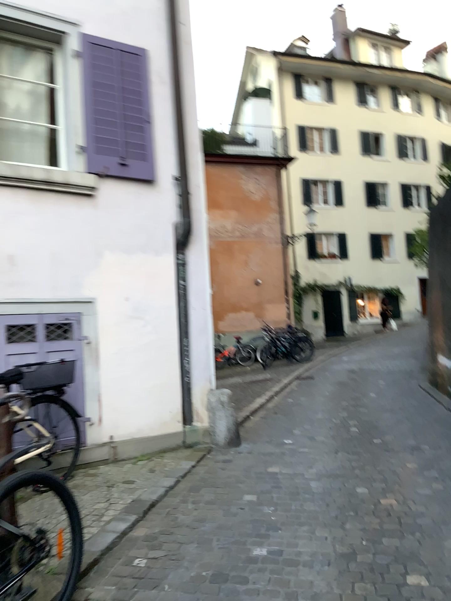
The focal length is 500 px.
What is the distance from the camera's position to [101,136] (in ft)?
15.3

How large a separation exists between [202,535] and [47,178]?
3127mm

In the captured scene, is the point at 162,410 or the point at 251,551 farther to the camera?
the point at 162,410

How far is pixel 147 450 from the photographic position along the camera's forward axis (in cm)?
450

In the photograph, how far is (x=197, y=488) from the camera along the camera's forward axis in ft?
12.0

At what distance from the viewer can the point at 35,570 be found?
2398mm

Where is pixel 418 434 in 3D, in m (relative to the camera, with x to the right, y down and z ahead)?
(1.88, 1.36, 4.86)

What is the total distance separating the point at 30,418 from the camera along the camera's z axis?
3.81 m

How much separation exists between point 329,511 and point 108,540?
137 cm

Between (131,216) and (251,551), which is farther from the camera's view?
(131,216)

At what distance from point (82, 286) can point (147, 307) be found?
66cm

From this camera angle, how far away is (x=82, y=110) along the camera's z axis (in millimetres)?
4594

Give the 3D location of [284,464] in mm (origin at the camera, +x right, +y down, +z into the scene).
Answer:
(492, 1408, 4129)

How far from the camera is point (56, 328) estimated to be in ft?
14.1

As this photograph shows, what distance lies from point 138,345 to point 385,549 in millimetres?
2748

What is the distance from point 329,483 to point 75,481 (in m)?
1.89

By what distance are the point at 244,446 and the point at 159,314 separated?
148 cm

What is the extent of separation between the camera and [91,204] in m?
4.59

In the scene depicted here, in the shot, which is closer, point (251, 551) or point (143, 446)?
point (251, 551)

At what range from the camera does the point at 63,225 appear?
4414 millimetres

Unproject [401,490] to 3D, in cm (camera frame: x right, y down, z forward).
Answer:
(124, 138, 351)
